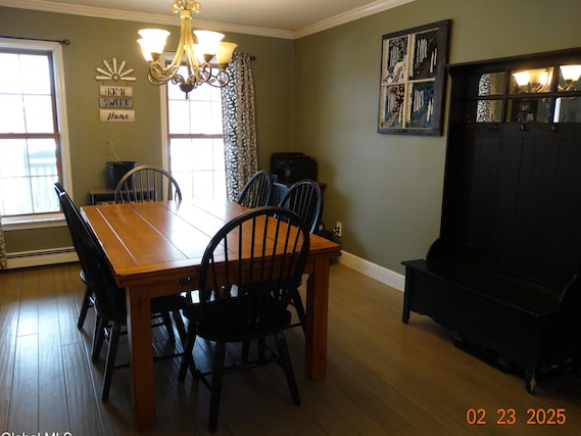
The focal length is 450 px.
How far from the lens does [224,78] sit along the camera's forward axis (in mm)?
4803

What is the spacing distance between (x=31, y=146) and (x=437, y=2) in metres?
3.63

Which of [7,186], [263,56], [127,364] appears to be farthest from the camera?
[263,56]

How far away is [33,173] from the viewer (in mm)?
4121

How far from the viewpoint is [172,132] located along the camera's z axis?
4.59 metres

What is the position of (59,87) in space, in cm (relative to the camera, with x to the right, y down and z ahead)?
(-205, -116, 398)

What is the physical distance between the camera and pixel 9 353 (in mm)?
2622

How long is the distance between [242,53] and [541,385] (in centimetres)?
385

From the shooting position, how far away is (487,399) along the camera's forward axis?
2.29 meters

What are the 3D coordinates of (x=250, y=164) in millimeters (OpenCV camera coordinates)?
(-424, -564, 4802)

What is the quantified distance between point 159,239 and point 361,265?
7.78 feet

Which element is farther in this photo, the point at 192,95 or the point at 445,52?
the point at 192,95

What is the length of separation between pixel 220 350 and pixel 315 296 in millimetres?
568

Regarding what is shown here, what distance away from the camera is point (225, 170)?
4.77 metres

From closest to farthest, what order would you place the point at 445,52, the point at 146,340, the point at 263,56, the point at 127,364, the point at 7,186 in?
1. the point at 146,340
2. the point at 127,364
3. the point at 445,52
4. the point at 7,186
5. the point at 263,56

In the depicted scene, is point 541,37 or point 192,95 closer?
point 541,37

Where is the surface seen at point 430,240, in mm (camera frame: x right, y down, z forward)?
(1065, 171, 3471)

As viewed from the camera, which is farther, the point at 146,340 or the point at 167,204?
the point at 167,204

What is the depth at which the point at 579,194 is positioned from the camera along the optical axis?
2.40 m

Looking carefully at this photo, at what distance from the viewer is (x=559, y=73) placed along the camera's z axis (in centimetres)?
247

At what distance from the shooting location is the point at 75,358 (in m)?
2.57

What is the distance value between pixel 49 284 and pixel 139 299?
2.40m

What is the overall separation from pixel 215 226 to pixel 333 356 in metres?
1.03
